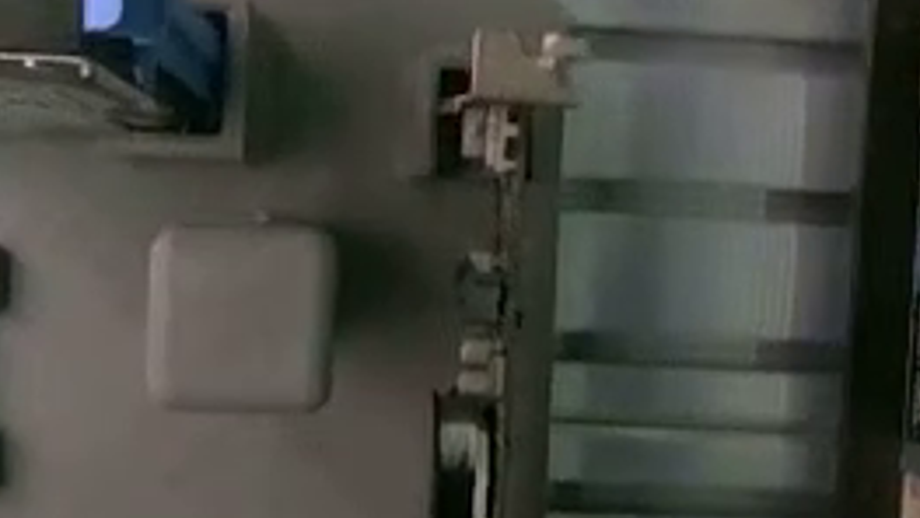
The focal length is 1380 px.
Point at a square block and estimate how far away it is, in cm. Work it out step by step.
Location: (243, 288)
Opposite edges: (241, 225), (241, 411)
Apparent size = 411 − 225 = 186 px
Physical size ≈ 2.9 cm
Depth = focal length × physical size ÷ apparent size = 1380 × 2.9 ÷ 186 = 21.5 cm
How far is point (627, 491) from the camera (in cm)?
36.7
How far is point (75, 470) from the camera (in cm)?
35.6
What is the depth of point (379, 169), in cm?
35.7
